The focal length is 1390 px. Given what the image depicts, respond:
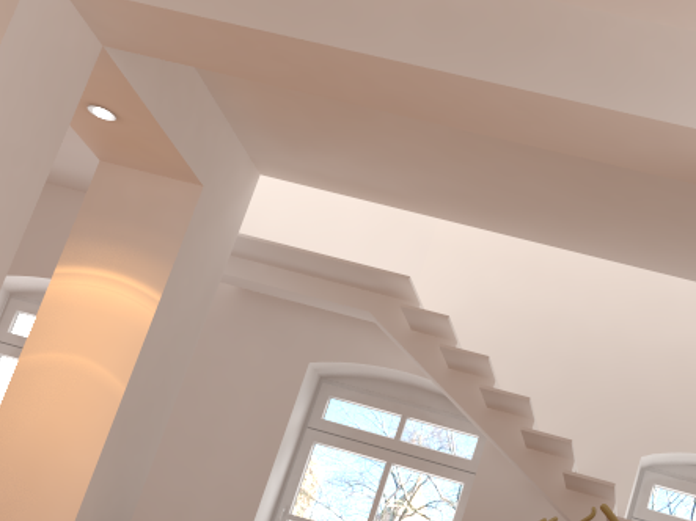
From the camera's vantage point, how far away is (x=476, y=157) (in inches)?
283

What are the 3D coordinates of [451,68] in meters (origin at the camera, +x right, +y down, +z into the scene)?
(0.41, -0.75, 5.47)

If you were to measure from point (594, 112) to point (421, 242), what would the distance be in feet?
13.9

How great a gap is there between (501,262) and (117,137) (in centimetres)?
297

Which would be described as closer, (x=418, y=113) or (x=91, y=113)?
(x=418, y=113)

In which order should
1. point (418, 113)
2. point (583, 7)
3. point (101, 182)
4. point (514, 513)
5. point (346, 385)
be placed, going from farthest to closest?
1. point (346, 385)
2. point (514, 513)
3. point (101, 182)
4. point (418, 113)
5. point (583, 7)

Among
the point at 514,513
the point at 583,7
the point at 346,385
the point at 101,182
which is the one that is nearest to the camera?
the point at 583,7

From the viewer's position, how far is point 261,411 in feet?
30.5

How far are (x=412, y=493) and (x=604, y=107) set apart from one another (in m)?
6.28

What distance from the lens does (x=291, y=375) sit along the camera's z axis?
9367 mm

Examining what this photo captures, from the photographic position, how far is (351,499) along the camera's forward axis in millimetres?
11133

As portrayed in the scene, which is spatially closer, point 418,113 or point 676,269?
point 418,113

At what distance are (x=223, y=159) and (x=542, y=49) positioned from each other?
2952 millimetres

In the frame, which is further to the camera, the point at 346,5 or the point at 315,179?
the point at 315,179

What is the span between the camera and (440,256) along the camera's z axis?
9463 mm

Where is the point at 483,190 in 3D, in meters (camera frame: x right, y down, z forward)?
(0.74, -0.38, 7.59)

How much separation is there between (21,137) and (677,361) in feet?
15.4

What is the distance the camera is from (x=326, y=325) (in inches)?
372

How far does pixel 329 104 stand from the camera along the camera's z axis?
7.21 metres

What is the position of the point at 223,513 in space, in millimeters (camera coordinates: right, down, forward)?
(-803, 1652, 9114)

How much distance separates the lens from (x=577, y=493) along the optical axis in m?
8.04

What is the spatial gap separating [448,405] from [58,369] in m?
2.91

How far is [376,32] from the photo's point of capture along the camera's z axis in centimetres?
559
